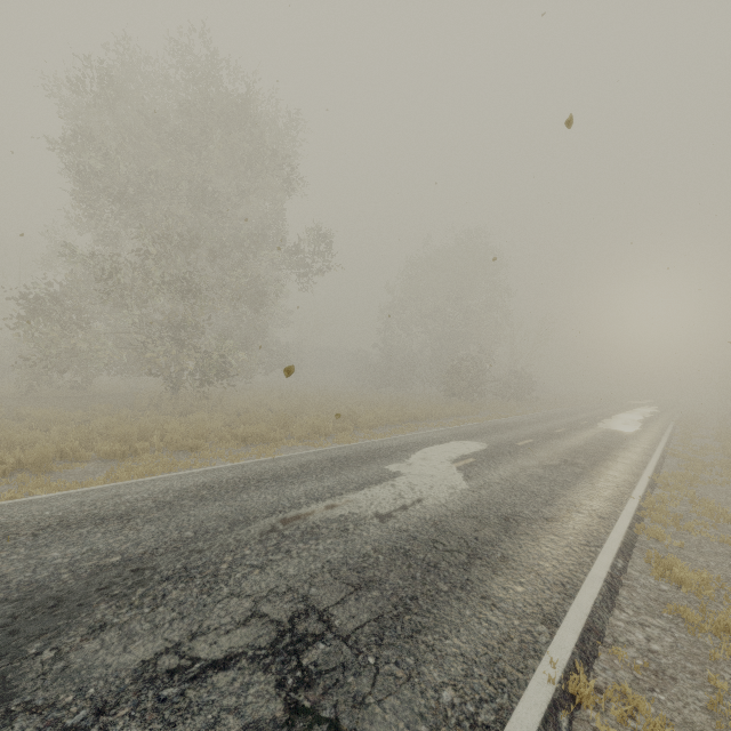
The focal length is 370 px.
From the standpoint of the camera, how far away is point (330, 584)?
159 inches

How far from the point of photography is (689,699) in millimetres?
3174

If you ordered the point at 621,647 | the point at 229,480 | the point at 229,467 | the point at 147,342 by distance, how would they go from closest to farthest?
the point at 621,647 < the point at 229,480 < the point at 229,467 < the point at 147,342

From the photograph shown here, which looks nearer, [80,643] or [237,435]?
[80,643]

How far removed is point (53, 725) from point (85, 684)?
30 centimetres

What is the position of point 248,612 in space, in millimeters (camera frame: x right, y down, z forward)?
(-1121, 2368, 3500)

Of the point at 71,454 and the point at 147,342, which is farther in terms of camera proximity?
the point at 147,342

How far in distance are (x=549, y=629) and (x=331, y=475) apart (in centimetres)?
499

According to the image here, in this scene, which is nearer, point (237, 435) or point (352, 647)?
point (352, 647)

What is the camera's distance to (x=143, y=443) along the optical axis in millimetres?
9500

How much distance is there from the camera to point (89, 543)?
14.9 feet

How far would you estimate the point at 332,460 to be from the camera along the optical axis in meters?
9.30

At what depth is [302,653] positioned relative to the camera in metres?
3.09

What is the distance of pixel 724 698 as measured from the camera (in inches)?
126

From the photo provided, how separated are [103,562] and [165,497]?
7.04 ft

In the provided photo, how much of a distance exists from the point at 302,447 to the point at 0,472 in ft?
22.4

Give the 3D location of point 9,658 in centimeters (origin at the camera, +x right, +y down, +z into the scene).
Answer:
(-273, 225, 281)

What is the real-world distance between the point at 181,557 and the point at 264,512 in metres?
1.57

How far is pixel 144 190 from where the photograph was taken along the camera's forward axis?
53.7 ft

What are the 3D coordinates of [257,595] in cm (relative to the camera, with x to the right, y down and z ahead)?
(-111, 237, 376)

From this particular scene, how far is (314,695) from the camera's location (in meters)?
2.73

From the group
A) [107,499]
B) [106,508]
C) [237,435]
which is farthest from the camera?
[237,435]

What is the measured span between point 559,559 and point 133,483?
7389 mm
